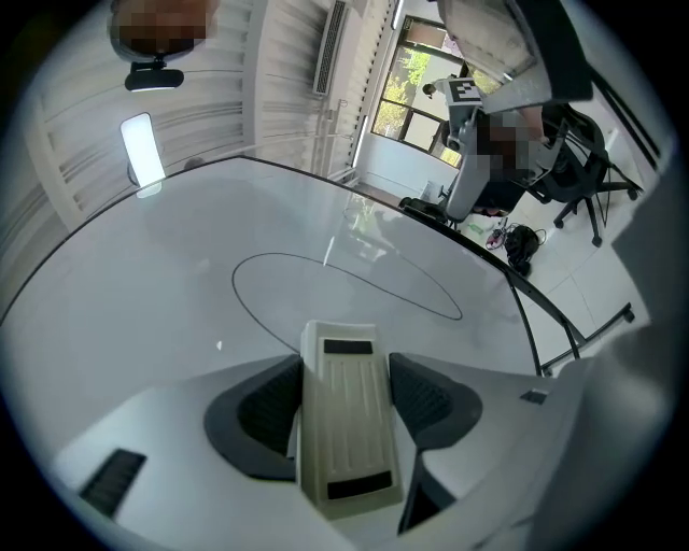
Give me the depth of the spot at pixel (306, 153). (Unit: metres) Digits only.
2.614
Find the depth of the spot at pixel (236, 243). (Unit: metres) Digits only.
0.197
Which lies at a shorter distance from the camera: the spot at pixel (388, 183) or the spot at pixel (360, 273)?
spot at pixel (360, 273)
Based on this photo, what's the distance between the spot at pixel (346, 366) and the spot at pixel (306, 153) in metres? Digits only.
3.481
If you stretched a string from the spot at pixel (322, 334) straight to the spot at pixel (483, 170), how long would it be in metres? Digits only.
0.209
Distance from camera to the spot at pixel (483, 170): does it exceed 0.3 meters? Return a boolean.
False
